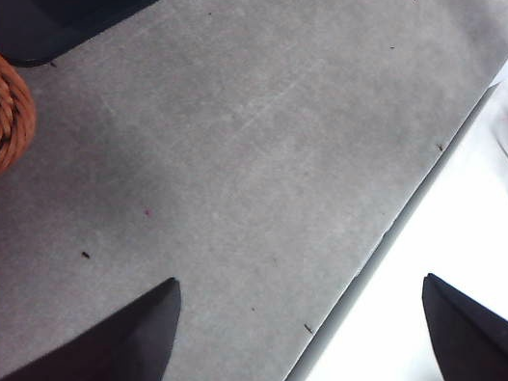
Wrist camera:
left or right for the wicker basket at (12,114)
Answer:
In the photo, the wicker basket at (12,114) is found to the left of the gripper.
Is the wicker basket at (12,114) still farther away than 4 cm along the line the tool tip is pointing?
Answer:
yep
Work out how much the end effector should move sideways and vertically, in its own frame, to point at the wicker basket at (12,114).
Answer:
The alignment correction needed for the wicker basket at (12,114) in the gripper's frame is 13.9 cm left and 2.9 cm up.
